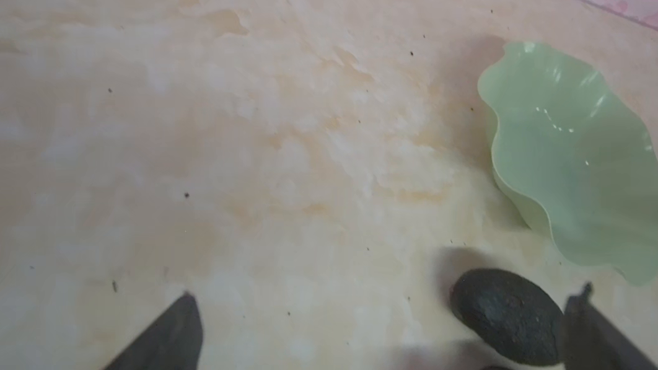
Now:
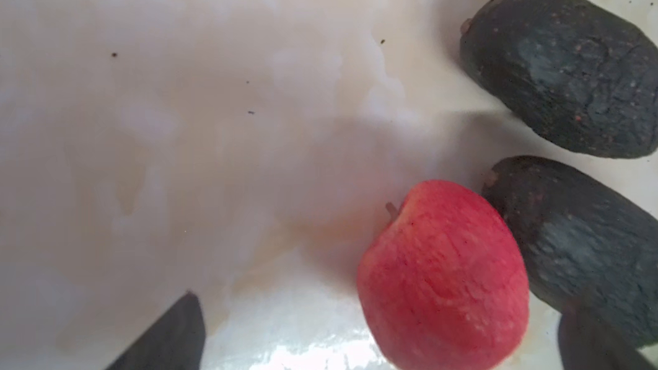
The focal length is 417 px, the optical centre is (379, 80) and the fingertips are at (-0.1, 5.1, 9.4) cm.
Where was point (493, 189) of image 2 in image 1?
out of view
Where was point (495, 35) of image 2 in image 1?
[466, 294]
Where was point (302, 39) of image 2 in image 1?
[369, 300]
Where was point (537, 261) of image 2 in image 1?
out of view
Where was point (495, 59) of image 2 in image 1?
[467, 307]
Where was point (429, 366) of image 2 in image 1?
out of view
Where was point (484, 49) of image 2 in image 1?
[462, 302]
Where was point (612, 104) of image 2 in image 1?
[529, 331]
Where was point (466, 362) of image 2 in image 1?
out of view
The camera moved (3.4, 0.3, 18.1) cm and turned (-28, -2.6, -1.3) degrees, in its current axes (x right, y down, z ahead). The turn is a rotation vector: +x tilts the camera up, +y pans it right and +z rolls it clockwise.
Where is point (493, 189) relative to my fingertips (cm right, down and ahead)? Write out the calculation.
In image 1: out of view, so can't triangulate
Depth ≈ 15.0 cm
Right of the camera ≈ 4.1 cm
Down from the camera ≈ 3.7 cm
Offset = (right, down, depth) − fingertips = (4.1, 3.7, 15.0) − (-0.1, 5.1, 9.4) = (4.2, -1.4, 5.6) cm
Would closing now pinch that exact spot? no
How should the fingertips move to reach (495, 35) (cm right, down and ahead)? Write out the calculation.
In image 1: (466, 294)
Lens distortion: small, but non-square pixels can throw off triangulation
Depth ≈ 14.6 cm
Right of the camera = (x − centre x) × depth ÷ focal length = (495 − 379) × 14.6 ÷ 417 = 4.1 cm
Down from the camera = (y − centre y) × depth ÷ focal length = (35 − 80) × 14.6 ÷ 417 = -1.6 cm
Offset = (right, down, depth) − fingertips = (4.1, -1.6, 14.6) − (-0.1, 5.1, 9.4) = (4.2, -6.7, 5.2) cm
Would closing now pinch that exact spot? no
